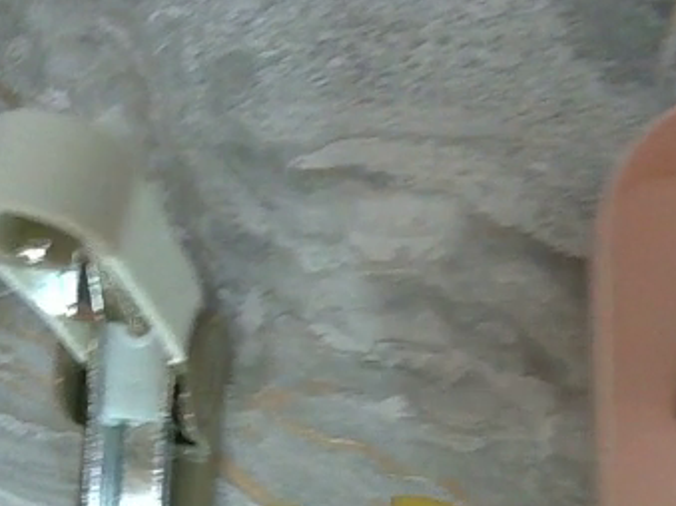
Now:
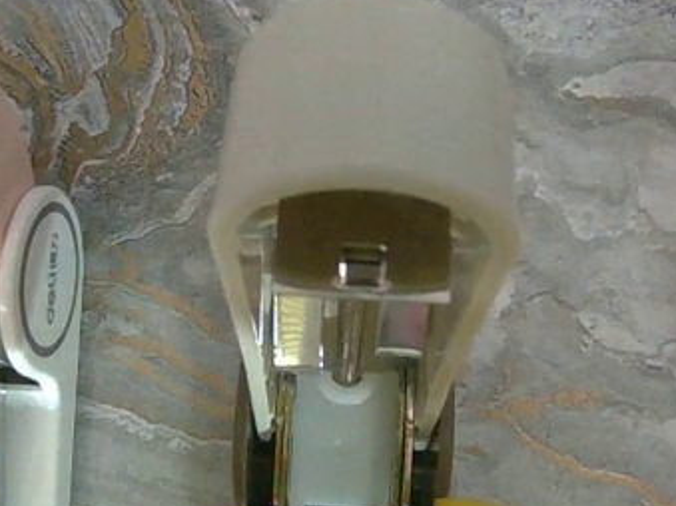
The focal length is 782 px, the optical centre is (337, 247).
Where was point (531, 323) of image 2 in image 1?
[278, 335]
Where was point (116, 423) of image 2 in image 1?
[0, 424]
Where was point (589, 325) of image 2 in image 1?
[320, 333]
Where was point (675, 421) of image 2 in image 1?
[388, 400]
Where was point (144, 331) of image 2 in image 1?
[15, 359]
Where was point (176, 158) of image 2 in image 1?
hidden
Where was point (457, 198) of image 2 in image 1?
moved
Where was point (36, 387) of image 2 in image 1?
out of view
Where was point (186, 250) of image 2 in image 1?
hidden
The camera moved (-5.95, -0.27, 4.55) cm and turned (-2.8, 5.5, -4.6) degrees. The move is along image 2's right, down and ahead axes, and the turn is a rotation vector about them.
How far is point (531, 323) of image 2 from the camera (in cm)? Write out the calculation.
Same point in image 1: (278, 335)
Lens distortion: small
Without the rotation = (278, 335) rotated by (2.8, -5.5, 4.6) degrees = (197, 289)
Disparity in x = 197 - 531 = -334 px
Pixels from centre = 197 - 337 = -140 px
Depth = (focal length × move right - pixels from centre × move ahead) / disparity = (782 × (-5.95) - (-140) × 4.55) / (-334) = (-4652.9 - (-637)) / (-334) = -4015.9 / (-334) = 12.0 cm
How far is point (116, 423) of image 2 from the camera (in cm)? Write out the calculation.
Same point in image 1: (0, 424)
Lens distortion: small
Without the rotation = (0, 424) rotated by (2.8, -5.5, 4.6) degrees = (-102, 360)
Disparity in x = -102 - 116 = -218 px
Pixels from centre = -102 - 337 = -439 px
Depth = (focal length × move right - pixels from centre × move ahead) / disparity = (782 × (-5.95) - (-439) × 4.55) / (-218) = (-4652.9 - (-1997.45)) / (-218) = -2655.45 / (-218) = 12.2 cm
